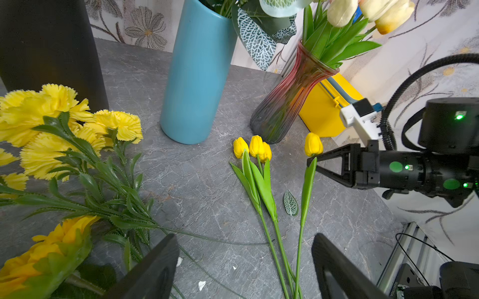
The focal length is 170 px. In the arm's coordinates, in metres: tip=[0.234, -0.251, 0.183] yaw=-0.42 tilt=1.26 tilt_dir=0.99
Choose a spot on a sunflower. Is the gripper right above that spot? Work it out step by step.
Sunflower: at (51, 246)
Where the gripper would land: (182, 282)
Gap right in the image ~ -0.120 m
Gap up in the image ~ 0.010 m
Image right, in the arm's axes = (cos(yaw), sin(yaw)) = (cos(-0.42), sin(-0.42)) = (0.913, -0.408)
Image up, in the arm's axes = (-sin(yaw), cos(yaw)) = (0.408, 0.913)
Move = gap right * image right + gap up * image up = -0.120 * (0.913, -0.408) + 0.010 * (0.408, 0.913) = (-0.105, 0.058) m
Goal = tip + move = (0.234, -0.251) + (-0.105, 0.058) = (0.129, -0.193) m
Length of the move = sqrt((-0.105)**2 + 0.058**2) = 0.120 m
Lined up (within 0.02 m)? 0.120 >= 0.02, so no
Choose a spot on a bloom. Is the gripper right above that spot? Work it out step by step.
Bloom: at (314, 144)
Where the gripper would land: (182, 282)
Gap right in the image ~ 0.172 m
Gap up in the image ~ 0.189 m
Image right, in the arm's axes = (cos(yaw), sin(yaw)) = (cos(-0.42), sin(-0.42)) = (0.913, -0.408)
Image up, in the arm's axes = (-sin(yaw), cos(yaw)) = (0.408, 0.913)
Move = gap right * image right + gap up * image up = 0.172 * (0.913, -0.408) + 0.189 * (0.408, 0.913) = (0.234, 0.102) m
Goal = tip + move = (0.234, -0.251) + (0.234, 0.102) = (0.468, -0.149) m
Length of the move = sqrt(0.234**2 + 0.102**2) = 0.255 m
Lined up (within 0.02 m)? 0.255 >= 0.02, so no
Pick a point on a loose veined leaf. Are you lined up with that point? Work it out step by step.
Loose veined leaf: at (291, 203)
Where the gripper would land: (182, 282)
Gap right in the image ~ 0.194 m
Gap up in the image ~ 0.135 m
Image right, in the arm's axes = (cos(yaw), sin(yaw)) = (cos(-0.42), sin(-0.42)) = (0.913, -0.408)
Image up, in the arm's axes = (-sin(yaw), cos(yaw)) = (0.408, 0.913)
Move = gap right * image right + gap up * image up = 0.194 * (0.913, -0.408) + 0.135 * (0.408, 0.913) = (0.232, 0.044) m
Goal = tip + move = (0.234, -0.251) + (0.232, 0.044) = (0.466, -0.207) m
Length of the move = sqrt(0.232**2 + 0.044**2) = 0.236 m
Lined up (within 0.02 m)? 0.236 >= 0.02, so no
